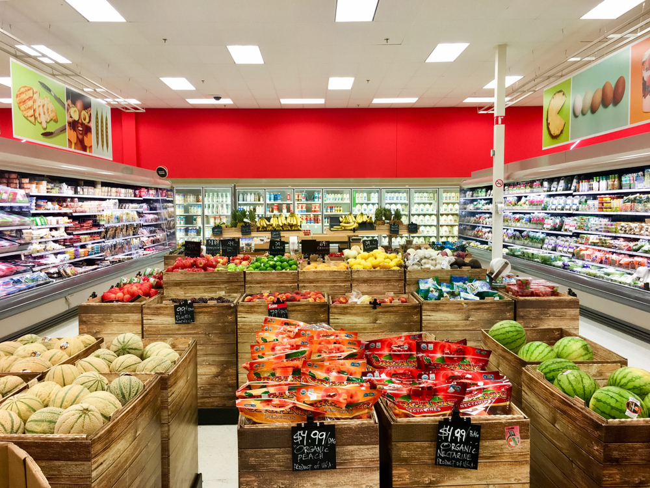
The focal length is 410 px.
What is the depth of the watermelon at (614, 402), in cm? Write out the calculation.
Edge pixels: (588, 405), (644, 405)
Physical size ~ 20.8 cm
Apparent size = 644 - 588 = 56 px
Depth = focal length * physical size / apparent size = 410 * 20.8 / 56 = 152.3 cm
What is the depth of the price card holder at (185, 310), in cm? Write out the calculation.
Edge pixels: (184, 299), (184, 323)
Physical size ~ 18.1 cm
Apparent size = 323 - 299 = 24 px
Depth = focal length * physical size / apparent size = 410 * 18.1 / 24 = 309.2 cm
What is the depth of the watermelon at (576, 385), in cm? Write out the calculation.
Edge pixels: (559, 373), (593, 394)
Physical size ~ 16.1 cm
Apparent size = sqrt((593 - 559)**2 + (394 - 373)**2) = 40 px
Depth = focal length * physical size / apparent size = 410 * 16.1 / 40 = 165.0 cm
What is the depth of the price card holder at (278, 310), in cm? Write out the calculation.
Edge pixels: (267, 310), (287, 310)
Physical size ~ 15.1 cm
Apparent size = 287 - 267 = 20 px
Depth = focal length * physical size / apparent size = 410 * 15.1 / 20 = 309.6 cm
